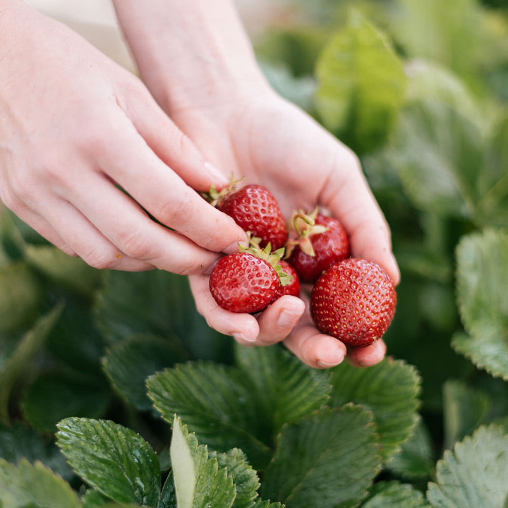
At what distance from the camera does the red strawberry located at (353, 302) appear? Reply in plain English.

The red strawberry located at (353, 302) has a depth from the camera of 0.304 m.

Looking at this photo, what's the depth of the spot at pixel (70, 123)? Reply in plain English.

The z-distance from the camera to the spot at pixel (70, 123) is 0.277 m.

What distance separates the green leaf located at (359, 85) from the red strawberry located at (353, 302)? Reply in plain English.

Taking depth into account, the green leaf located at (359, 85) and the red strawberry located at (353, 302) are 0.157 m apart.

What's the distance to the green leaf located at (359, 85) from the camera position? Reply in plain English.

Relative to the camera, the green leaf located at (359, 85) sits at a depth of 0.414 m.

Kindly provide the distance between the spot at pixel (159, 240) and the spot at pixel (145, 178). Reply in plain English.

Measured in 3D, the distance from the spot at pixel (159, 240) to the spot at pixel (145, 178) is 0.025 m.

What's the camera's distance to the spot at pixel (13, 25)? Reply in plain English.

From the lens, the spot at pixel (13, 25) is about 0.294 m away.

